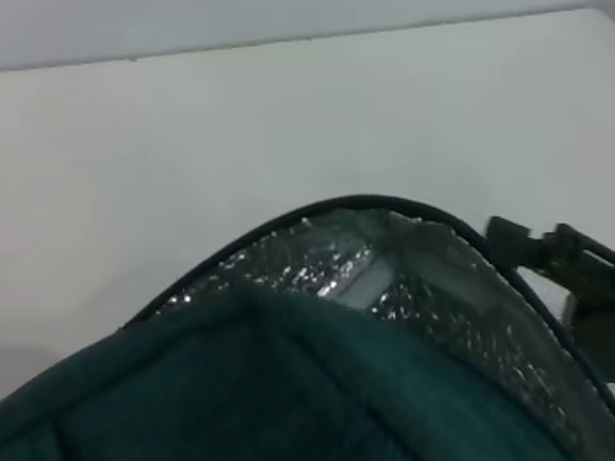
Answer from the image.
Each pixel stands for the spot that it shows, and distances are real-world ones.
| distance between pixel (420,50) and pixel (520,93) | 9 cm |
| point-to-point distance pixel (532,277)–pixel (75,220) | 28 cm |
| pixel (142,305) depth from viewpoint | 44 cm |
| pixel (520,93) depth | 72 cm |
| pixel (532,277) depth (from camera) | 61 cm |
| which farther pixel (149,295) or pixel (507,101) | pixel (507,101) |
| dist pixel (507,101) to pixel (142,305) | 35 cm |
